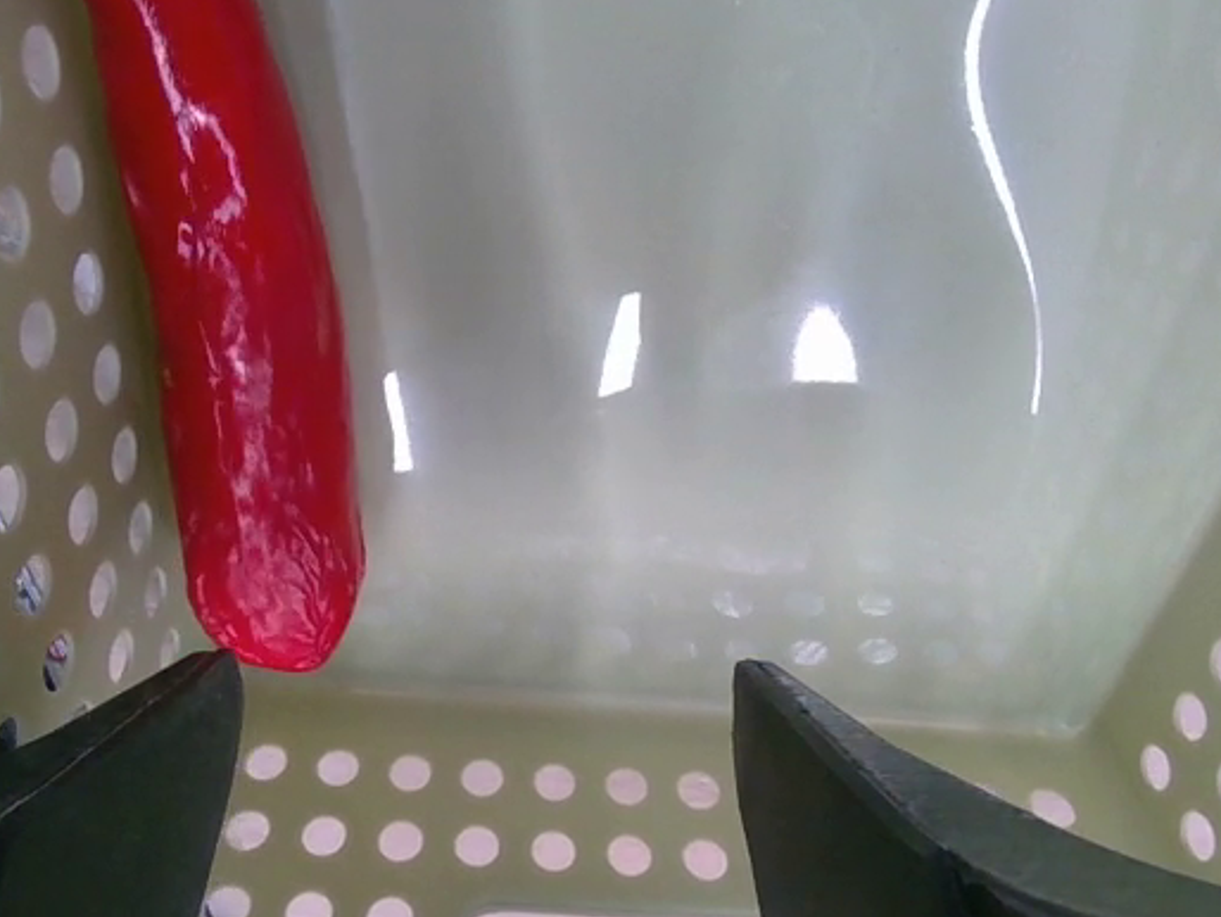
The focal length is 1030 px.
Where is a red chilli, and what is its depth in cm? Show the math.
Position in the image: (203, 122)
Edges: (155, 306), (330, 272)
Apparent span = sqrt((330 - 155)^2 + (306 - 272)^2) = 178 px
Physical span ≈ 2.5 cm
Distance = focal length * physical span / apparent span = 1030 * 2.5 / 178 = 14.5 cm
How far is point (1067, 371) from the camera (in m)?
0.17
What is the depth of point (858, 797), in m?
0.09
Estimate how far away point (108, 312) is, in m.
0.15
